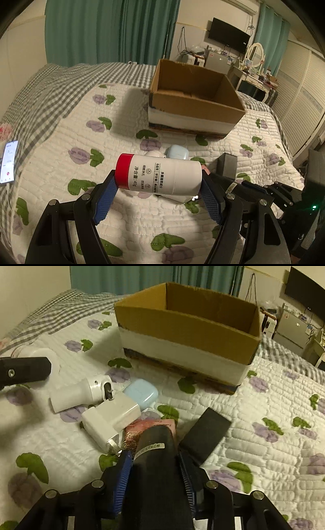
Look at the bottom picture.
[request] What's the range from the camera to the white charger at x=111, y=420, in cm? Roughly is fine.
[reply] The white charger at x=111, y=420 sits about 19 centimetres away.
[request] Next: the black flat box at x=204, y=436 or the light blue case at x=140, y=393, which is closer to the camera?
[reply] I'd say the black flat box.
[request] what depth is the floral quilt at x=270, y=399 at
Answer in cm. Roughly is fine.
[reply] Its depth is about 25 centimetres.
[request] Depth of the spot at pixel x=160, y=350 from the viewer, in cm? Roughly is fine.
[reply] Estimated at 23 centimetres.
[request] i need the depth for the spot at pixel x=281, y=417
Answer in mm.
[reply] Close to 228 millimetres.
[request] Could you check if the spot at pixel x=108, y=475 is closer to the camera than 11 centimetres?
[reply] yes
